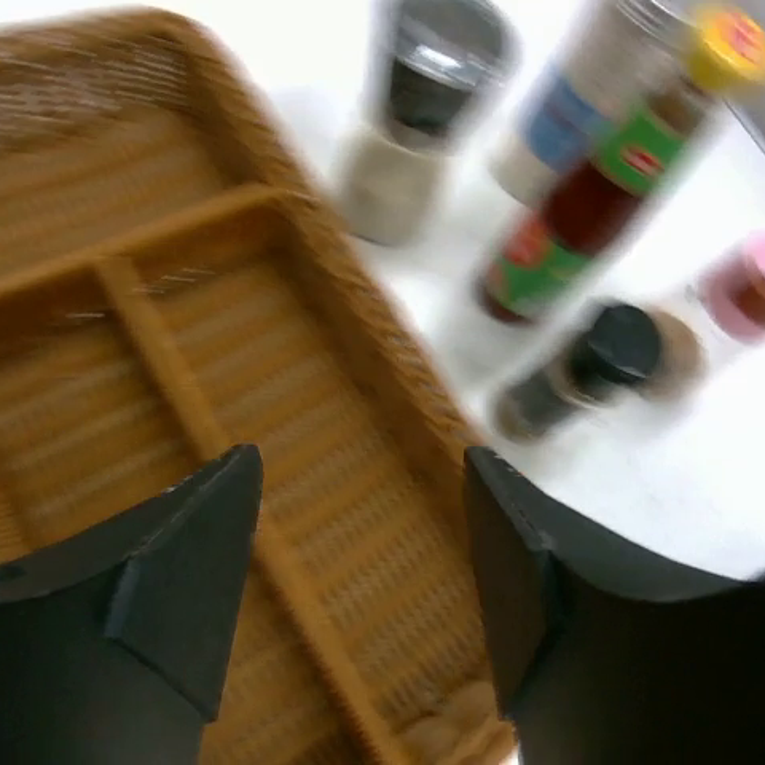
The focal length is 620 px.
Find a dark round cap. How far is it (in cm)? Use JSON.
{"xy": [615, 354], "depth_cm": 26.6}
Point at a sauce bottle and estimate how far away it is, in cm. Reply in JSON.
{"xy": [590, 206], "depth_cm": 28.5}
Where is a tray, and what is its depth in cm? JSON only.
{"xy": [126, 294], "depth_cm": 27.4}
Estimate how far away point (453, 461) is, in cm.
28.5
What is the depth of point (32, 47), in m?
0.302
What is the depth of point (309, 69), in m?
0.416
